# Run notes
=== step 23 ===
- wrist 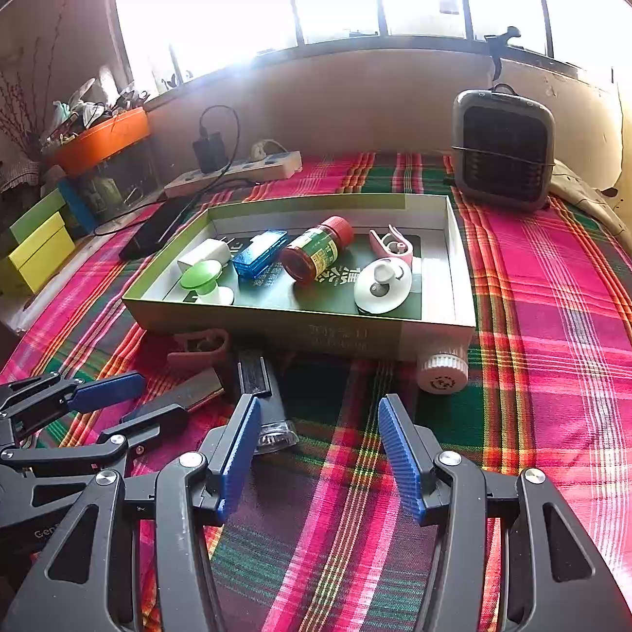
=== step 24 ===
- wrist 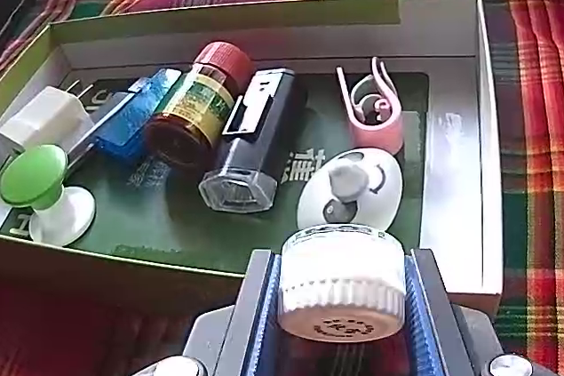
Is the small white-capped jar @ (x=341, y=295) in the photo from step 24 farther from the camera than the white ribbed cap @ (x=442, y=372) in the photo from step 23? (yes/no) No.
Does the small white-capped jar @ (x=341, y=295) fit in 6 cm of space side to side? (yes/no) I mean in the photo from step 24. Yes.
